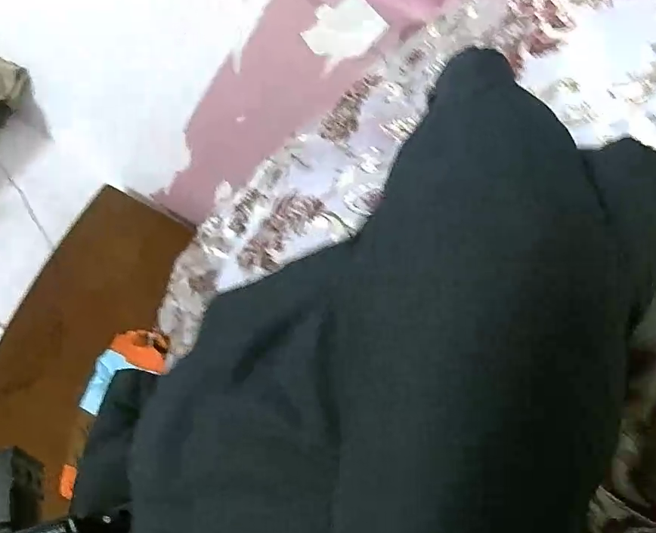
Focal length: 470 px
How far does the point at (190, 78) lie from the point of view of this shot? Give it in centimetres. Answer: 132.4 cm
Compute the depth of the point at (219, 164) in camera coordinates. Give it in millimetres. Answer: 1557 mm
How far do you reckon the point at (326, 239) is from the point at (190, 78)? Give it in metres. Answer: 1.073 m
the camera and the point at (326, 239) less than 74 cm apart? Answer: yes
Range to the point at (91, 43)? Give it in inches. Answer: 50.1 in
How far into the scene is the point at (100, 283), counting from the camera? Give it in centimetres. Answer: 140.2 cm
